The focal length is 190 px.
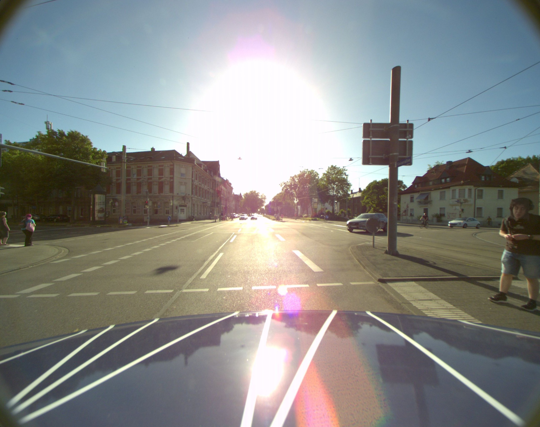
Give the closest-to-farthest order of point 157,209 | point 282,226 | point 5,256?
point 5,256 < point 282,226 < point 157,209

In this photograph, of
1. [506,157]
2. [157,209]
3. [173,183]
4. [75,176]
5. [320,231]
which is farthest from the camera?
[506,157]

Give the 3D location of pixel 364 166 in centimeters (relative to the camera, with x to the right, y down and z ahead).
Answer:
(332, -172, 673)

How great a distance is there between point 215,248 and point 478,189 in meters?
48.6

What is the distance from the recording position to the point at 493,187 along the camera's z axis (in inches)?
1376

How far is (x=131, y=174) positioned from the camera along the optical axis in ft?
121

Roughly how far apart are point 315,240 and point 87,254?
10810 mm

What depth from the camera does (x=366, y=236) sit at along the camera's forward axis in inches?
507

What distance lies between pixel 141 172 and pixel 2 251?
32.2 m

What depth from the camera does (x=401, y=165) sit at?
607cm

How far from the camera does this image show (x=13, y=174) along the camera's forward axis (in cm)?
2454

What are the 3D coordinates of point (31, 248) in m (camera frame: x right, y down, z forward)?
(-11.81, 1.63, 9.37)

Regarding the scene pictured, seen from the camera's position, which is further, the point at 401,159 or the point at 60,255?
the point at 60,255

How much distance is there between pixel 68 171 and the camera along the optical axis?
23705mm

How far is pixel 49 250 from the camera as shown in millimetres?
8772

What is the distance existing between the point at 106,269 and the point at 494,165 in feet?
296

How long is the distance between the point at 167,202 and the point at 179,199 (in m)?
2.34

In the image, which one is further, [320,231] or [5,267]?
[320,231]

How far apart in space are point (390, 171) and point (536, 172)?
202 ft

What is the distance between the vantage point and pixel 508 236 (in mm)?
3044

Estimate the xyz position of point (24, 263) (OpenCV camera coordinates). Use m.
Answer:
(-8.53, 1.64, 6.55)

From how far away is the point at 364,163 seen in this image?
267 inches

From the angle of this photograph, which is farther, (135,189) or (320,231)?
(135,189)
